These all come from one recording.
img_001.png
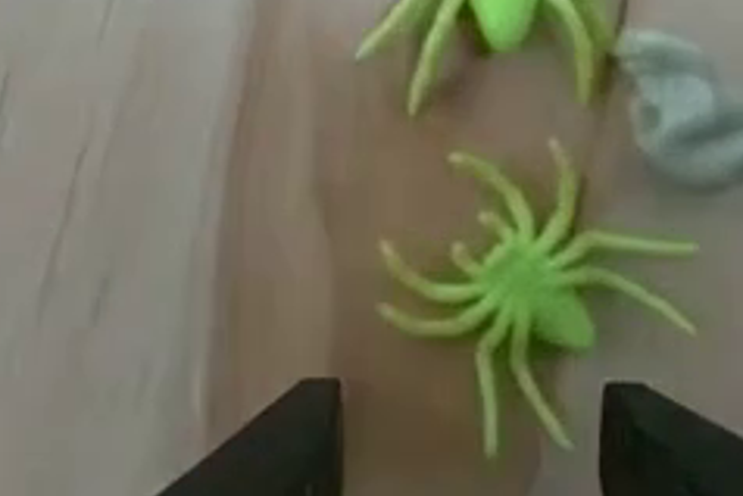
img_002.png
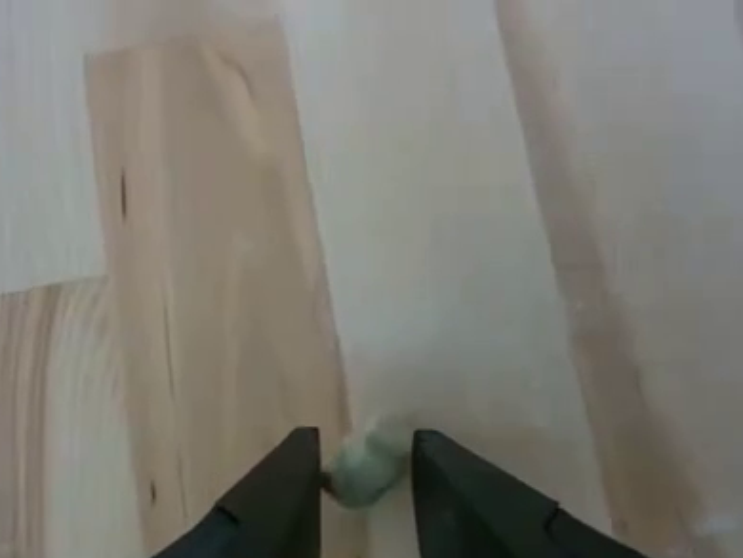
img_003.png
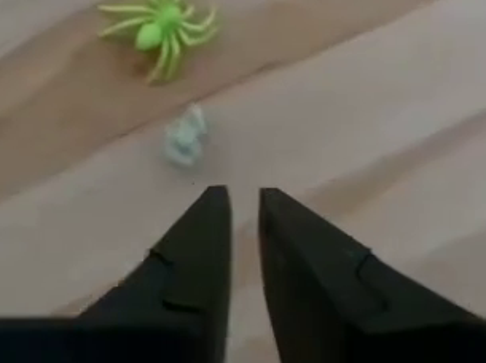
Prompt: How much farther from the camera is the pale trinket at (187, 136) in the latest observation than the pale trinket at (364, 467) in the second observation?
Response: 4.5cm

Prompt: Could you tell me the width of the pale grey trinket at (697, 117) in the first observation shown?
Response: 1.1cm

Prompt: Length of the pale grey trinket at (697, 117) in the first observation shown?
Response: 2.1cm

